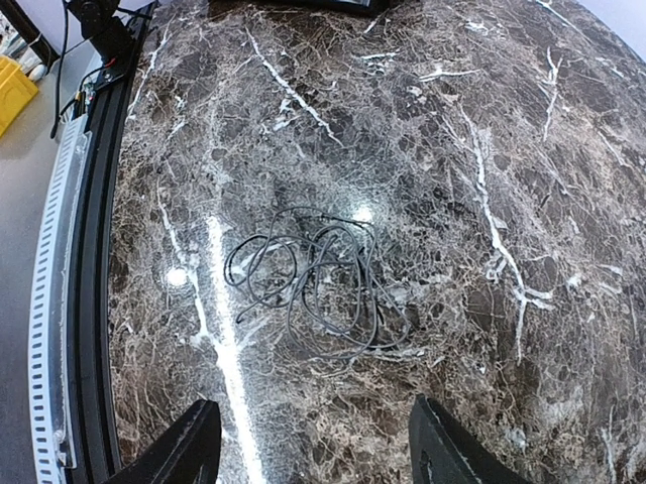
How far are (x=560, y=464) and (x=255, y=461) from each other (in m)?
0.21

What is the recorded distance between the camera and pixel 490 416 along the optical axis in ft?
0.60

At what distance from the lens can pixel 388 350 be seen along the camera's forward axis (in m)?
0.22

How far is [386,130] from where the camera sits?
0.29 m

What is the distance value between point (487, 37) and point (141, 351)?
1.589 feet

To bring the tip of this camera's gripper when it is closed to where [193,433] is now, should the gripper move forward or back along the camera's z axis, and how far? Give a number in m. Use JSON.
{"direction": "back", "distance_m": 0.020}

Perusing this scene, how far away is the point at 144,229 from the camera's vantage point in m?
0.30

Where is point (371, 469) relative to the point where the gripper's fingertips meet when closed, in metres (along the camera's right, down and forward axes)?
(0.037, 0.093, 0.093)

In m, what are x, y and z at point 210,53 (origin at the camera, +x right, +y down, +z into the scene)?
(-0.138, -0.253, 0.403)

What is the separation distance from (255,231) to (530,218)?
0.22 metres

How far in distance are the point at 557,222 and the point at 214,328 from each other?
279 mm

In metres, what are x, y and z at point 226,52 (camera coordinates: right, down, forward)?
(-0.113, -0.248, 0.396)

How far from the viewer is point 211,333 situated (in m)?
0.24

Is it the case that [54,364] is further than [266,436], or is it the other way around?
[54,364]

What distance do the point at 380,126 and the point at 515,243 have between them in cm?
15.3

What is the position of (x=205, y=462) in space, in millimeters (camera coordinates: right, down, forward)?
(-30, 62, 81)

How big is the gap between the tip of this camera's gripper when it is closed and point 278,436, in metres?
0.14

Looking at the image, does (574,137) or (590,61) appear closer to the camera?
(574,137)

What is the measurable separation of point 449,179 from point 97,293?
12.97 inches

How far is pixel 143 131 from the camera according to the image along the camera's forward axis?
1.185 feet

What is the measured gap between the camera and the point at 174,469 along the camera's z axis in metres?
0.06

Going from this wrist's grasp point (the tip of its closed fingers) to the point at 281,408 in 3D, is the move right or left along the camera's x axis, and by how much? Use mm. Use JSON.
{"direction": "left", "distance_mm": 22}

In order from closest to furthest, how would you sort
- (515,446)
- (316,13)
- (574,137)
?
(515,446) → (574,137) → (316,13)

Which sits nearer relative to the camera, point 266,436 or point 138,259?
point 266,436

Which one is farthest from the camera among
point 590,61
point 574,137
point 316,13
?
point 316,13

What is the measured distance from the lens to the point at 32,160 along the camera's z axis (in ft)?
1.33

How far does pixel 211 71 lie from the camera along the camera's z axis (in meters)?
0.38
